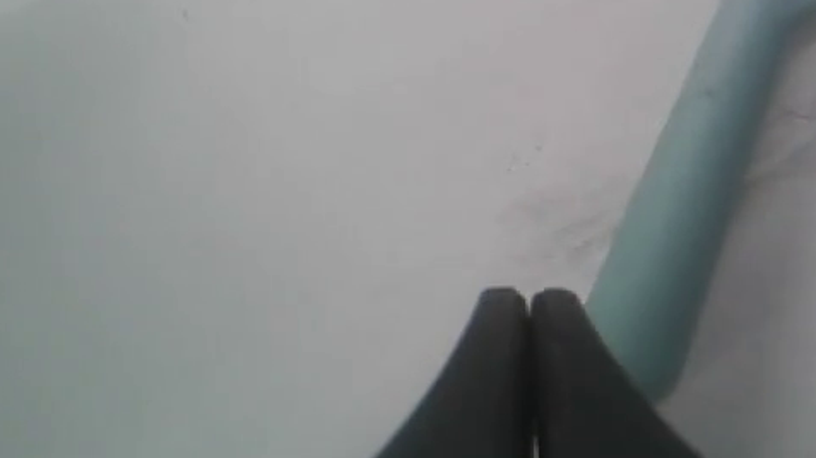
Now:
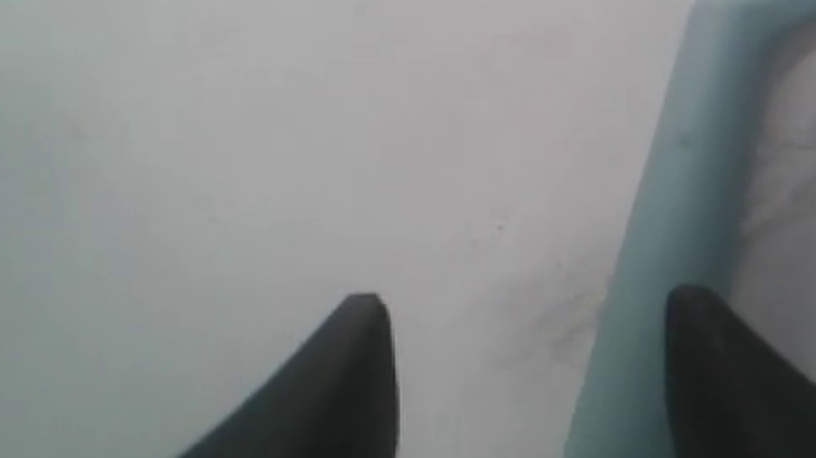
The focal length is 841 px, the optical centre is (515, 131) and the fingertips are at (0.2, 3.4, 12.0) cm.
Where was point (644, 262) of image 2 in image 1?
[661, 187]
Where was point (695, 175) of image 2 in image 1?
[715, 121]
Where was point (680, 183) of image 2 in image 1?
[701, 126]
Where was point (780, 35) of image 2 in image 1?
[802, 15]
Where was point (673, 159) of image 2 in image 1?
[698, 106]
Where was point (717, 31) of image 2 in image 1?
[749, 5]
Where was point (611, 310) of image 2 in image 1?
[625, 228]
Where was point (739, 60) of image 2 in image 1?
[765, 31]
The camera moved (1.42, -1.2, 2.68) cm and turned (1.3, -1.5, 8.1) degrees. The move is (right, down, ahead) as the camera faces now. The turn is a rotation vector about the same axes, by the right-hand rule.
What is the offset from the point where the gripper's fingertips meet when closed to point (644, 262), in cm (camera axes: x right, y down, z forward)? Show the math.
Same point in image 1: (661, 187)
Lens distortion: small
With the camera's turn undone = (661, 187) rotated by (-1.3, 1.5, -8.1) degrees = (692, 184)
Parallax in y = 184 - 262 = -78 px
Pixels from centre = 184 - 131 = 53 px
Depth = (focal length · move down - pixels from centre · move ahead) / parallax = (841 · (-1.2) - 53 · 2.68) / (-78) = (-1009.2 - 142.04) / (-78) = -1151.24 / (-78) = 14.8 cm
Right of the camera = (x - centre x) · depth / focal length = (644 - 515) · 14.8 / 841 = 2.3 cm
Down from the camera = (y - centre y) · depth / focal length = (262 - 131) · 14.8 / 841 = 2.3 cm
Offset = (right, down, depth) - fingertips = (2.3, 2.3, 14.8) - (0.2, 3.4, 12.0) = (2.1, -1.1, 2.8) cm
Is that point where the fingertips would close? no
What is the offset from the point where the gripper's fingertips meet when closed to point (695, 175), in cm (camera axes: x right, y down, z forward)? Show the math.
Same point in image 1: (715, 121)
Lens distortion: small
With the camera's turn undone = (715, 121) rotated by (-1.3, 1.5, -8.1) degrees = (736, 110)
Parallax in y = 110 - 175 = -65 px
Pixels from centre = 110 - 131 = -21 px
Depth = (focal length · move down - pixels from centre · move ahead) / parallax = (841 · (-1.2) - (-21) · 2.68) / (-65) = (-1009.2 - (-56.28)) / (-65) = -952.92 / (-65) = 14.7 cm
Right of the camera = (x - centre x) · depth / focal length = (695 - 515) · 14.7 / 841 = 3.1 cm
Down from the camera = (y - centre y) · depth / focal length = (175 - 131) · 14.7 / 841 = 0.8 cm
Offset = (right, down, depth) - fingertips = (3.1, 0.8, 14.7) - (0.2, 3.4, 12.0) = (2.9, -2.6, 2.7) cm
Is that point where the fingertips would close? no
